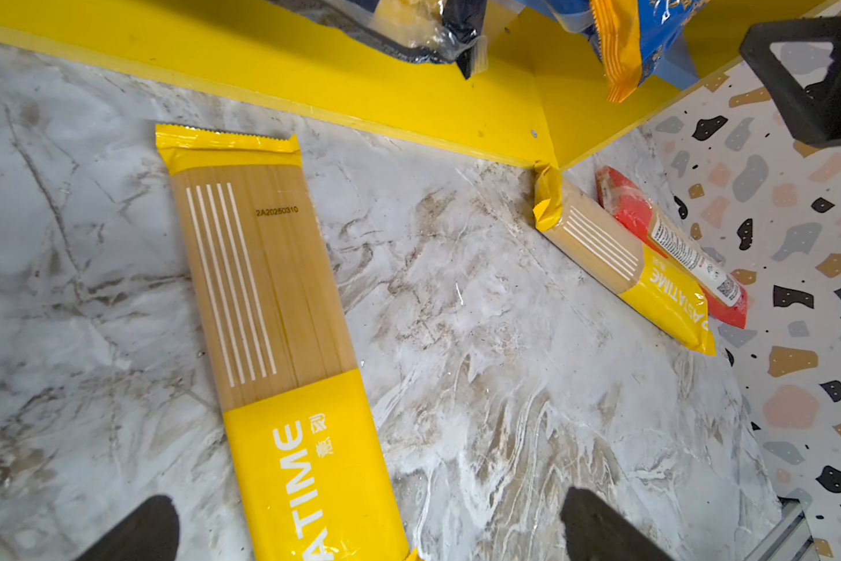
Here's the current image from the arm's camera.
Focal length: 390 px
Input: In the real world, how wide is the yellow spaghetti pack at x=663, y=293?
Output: about 2.5 in
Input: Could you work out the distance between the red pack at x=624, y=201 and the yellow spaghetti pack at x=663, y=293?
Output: about 4.2 in
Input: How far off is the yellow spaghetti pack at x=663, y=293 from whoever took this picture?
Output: about 17.5 in
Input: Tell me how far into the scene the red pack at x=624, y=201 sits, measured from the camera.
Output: about 17.9 in
